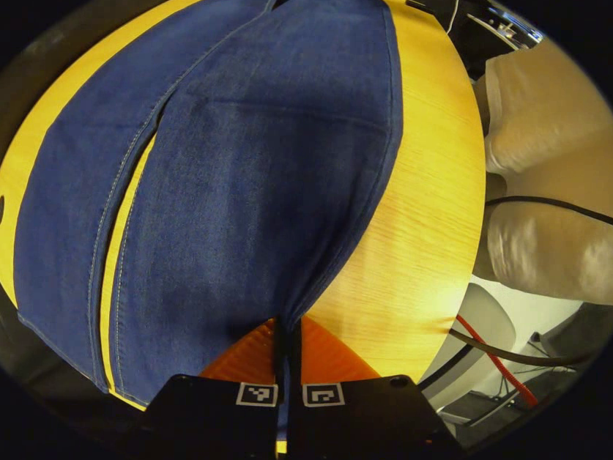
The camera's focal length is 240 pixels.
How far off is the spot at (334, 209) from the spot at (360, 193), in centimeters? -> 1.8 cm.
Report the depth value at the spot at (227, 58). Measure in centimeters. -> 12.8 cm.
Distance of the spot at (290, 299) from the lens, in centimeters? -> 11.5 cm.
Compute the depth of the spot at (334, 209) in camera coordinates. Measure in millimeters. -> 122 mm.
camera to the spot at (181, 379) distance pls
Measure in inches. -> 2.4 in.
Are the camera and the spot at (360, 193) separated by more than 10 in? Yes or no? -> No.
